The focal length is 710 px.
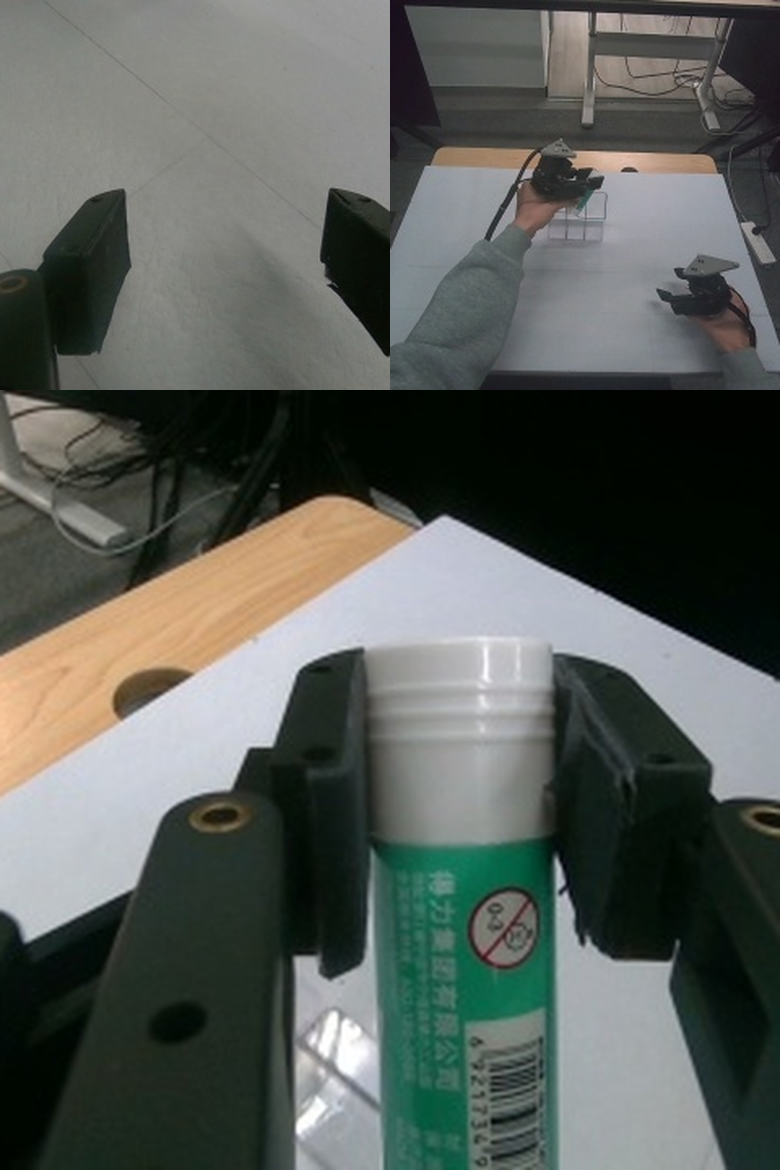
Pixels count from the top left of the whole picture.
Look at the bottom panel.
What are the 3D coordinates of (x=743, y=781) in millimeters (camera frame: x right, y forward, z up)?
(184, 361, -1)

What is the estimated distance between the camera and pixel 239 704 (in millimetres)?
349

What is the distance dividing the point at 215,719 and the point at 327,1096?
181mm

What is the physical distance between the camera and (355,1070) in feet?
0.798

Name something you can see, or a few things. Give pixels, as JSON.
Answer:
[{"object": "green cylindrical tube", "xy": [465, 1008]}]

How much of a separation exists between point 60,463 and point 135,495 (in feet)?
0.664

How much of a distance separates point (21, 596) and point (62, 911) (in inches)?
50.43

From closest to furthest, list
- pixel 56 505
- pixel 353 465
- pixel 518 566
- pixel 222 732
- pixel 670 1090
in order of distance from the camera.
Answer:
pixel 670 1090
pixel 222 732
pixel 518 566
pixel 353 465
pixel 56 505

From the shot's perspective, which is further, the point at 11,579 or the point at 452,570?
the point at 11,579

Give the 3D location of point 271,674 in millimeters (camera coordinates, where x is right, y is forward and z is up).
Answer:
(-61, 364, 54)

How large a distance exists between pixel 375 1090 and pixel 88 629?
0.297 m

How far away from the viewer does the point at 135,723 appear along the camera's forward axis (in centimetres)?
33.3

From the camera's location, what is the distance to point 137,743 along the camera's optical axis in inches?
12.81

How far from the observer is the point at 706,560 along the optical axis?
920mm

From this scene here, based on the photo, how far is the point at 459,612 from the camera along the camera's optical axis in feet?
1.372

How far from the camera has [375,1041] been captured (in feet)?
0.824

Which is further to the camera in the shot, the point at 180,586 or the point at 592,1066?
the point at 180,586

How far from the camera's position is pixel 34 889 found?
0.898 feet
